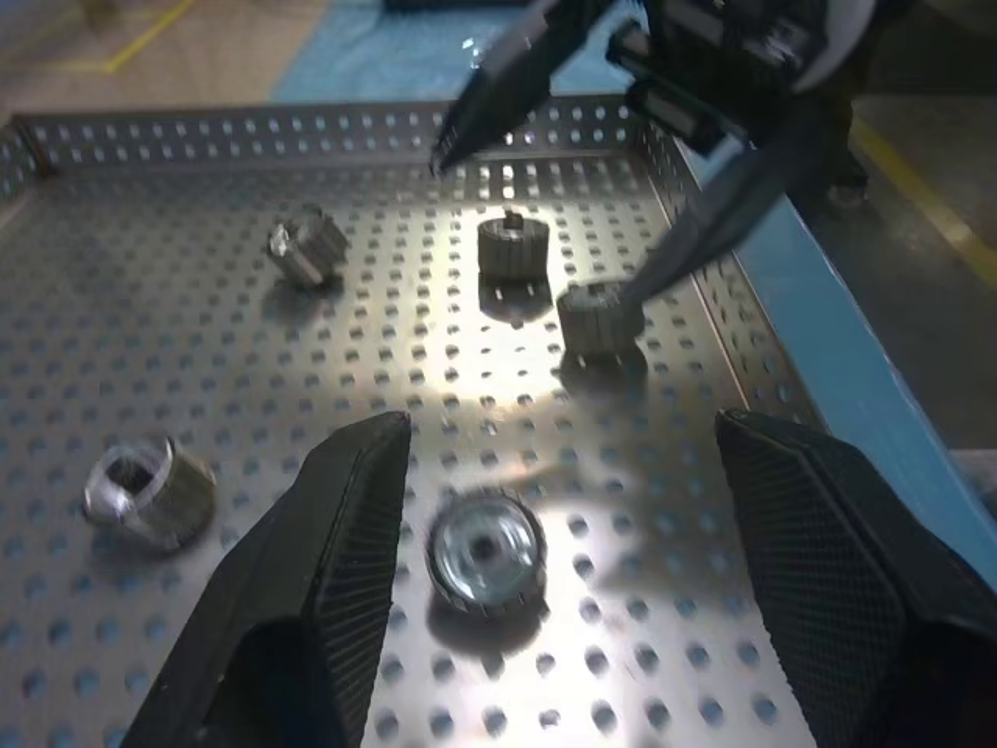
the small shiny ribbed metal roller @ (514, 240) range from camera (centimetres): 28.5
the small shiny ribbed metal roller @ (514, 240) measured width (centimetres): 3.3
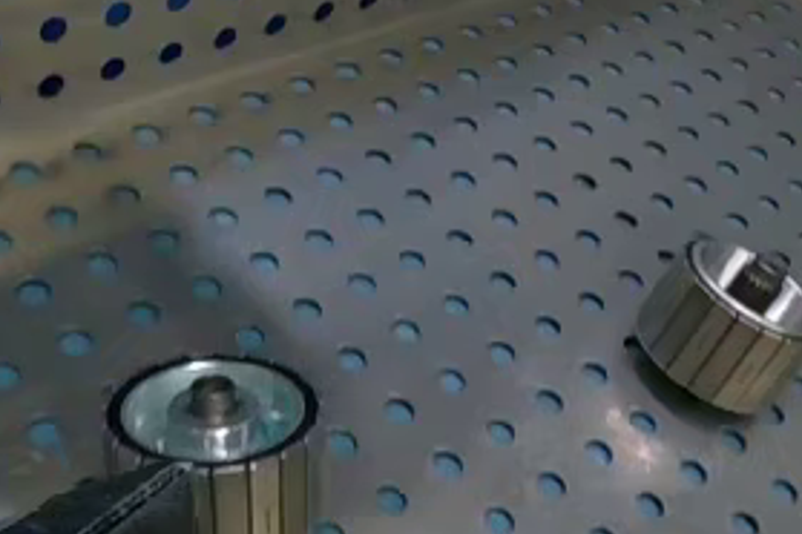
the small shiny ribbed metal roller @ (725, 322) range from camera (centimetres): 22.7
